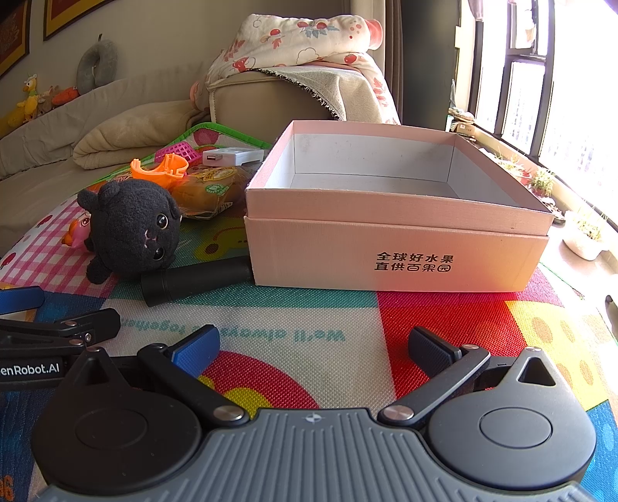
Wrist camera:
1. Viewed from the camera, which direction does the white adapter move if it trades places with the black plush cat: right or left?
left
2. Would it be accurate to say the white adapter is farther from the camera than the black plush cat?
yes
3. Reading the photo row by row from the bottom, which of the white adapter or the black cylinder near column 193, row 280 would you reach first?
the black cylinder
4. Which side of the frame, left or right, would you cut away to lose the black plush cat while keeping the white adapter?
left
